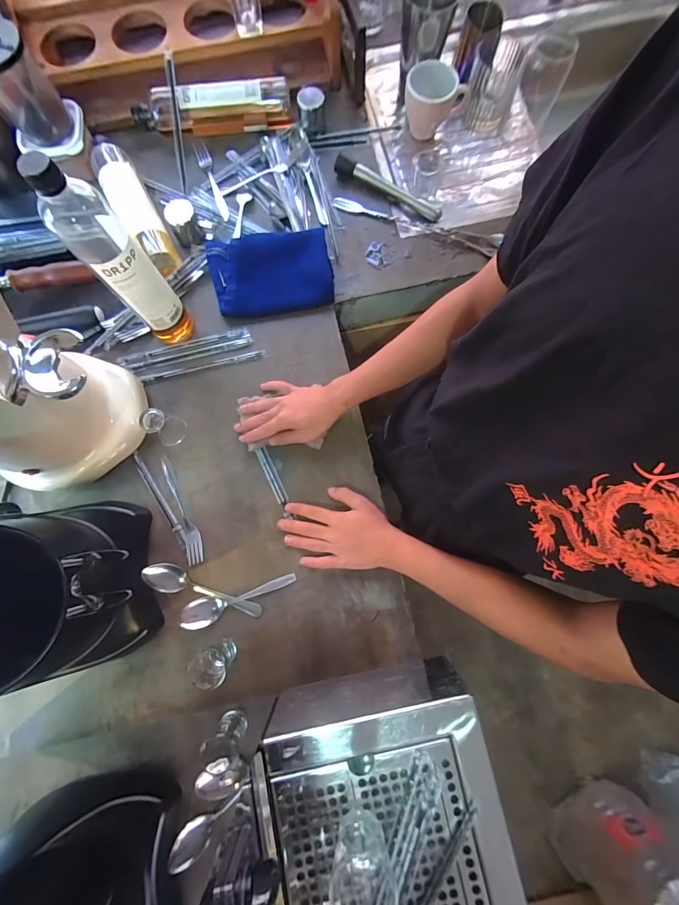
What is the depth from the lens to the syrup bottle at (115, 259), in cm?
44.9
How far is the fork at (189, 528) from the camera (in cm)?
52.8
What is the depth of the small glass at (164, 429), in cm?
52.9
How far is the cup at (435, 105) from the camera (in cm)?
64.0
